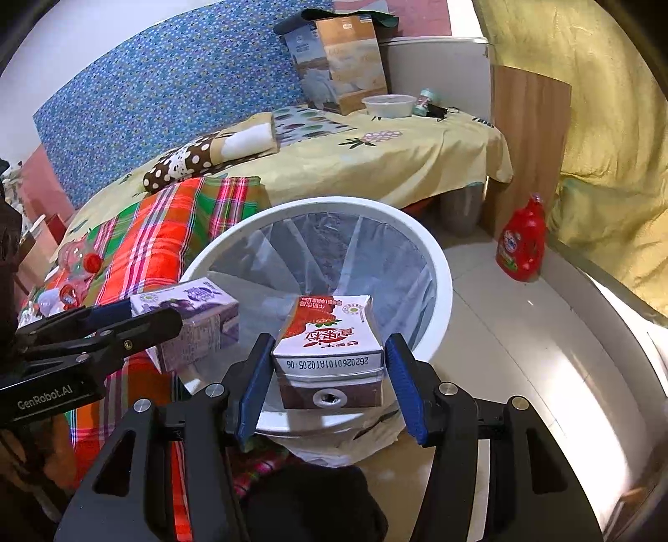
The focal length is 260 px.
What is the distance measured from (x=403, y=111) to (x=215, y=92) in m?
0.995

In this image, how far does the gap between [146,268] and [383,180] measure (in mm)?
563

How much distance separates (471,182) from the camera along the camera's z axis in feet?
2.178

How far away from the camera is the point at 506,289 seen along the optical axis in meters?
0.735

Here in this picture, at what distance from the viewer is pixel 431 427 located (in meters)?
0.061

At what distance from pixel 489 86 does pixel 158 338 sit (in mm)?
1036

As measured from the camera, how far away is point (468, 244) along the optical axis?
0.907 meters

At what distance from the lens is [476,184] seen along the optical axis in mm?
669

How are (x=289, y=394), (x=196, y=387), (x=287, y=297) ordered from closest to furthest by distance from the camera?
(x=289, y=394)
(x=196, y=387)
(x=287, y=297)

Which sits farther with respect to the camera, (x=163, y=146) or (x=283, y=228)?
(x=163, y=146)

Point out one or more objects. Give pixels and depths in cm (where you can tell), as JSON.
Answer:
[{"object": "clear tub", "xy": [388, 104]}, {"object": "clear plastic liner", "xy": [334, 250]}, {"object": "red-and-white drink carton", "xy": [330, 334], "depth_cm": 11.7}, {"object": "brown polka-dot folded cloth", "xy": [188, 163], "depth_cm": 66.2}, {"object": "boxed quilt", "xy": [338, 63], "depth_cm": 82.4}, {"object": "red detergent bottle", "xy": [522, 242], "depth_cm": 66.7}]

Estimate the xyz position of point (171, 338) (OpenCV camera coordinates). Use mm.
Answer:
(-90, 35, 125)

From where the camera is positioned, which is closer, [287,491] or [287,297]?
[287,491]

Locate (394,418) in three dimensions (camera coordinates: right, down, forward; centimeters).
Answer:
(5.8, 12.3, 19.4)

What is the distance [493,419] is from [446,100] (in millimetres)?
1136

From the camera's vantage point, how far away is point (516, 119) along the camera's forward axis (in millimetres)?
538

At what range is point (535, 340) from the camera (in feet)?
1.930

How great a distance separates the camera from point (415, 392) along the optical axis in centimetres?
7.6
